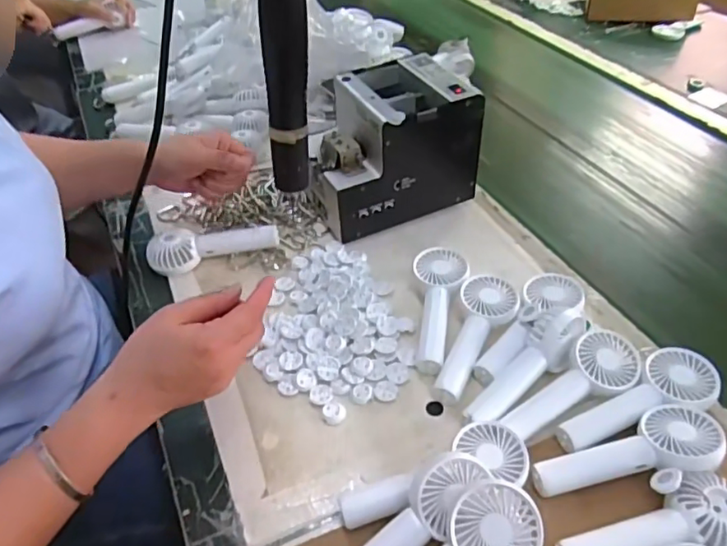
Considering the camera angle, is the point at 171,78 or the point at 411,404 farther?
the point at 171,78

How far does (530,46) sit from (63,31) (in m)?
0.903

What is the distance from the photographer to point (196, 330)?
41.8 cm

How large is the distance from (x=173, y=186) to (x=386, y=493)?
414mm

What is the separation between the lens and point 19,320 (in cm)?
41.8

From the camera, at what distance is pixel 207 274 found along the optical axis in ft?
2.066

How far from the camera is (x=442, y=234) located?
2.184ft

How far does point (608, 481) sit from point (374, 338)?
228 mm

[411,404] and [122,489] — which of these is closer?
[411,404]

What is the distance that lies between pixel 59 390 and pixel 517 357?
1.360 feet

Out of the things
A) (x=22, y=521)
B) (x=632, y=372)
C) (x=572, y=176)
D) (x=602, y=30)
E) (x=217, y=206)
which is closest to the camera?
(x=22, y=521)

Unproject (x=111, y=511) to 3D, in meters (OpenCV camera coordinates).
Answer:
(-0.246, 0.233, 0.556)

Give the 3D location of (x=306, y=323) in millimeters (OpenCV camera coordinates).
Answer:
(-56, 50, 558)

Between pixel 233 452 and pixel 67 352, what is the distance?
0.188m

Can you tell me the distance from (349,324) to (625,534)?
0.280 m

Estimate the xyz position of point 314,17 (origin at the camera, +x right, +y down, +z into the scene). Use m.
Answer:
(-0.062, -0.323, 0.720)

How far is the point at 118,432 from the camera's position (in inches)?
16.72

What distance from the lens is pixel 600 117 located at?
2.939 feet

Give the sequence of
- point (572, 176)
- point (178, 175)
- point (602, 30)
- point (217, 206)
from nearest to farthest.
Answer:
1. point (178, 175)
2. point (217, 206)
3. point (572, 176)
4. point (602, 30)

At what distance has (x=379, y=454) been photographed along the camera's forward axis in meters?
0.467

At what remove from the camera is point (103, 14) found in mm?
1135

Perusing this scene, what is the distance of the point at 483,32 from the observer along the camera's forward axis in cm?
111.4
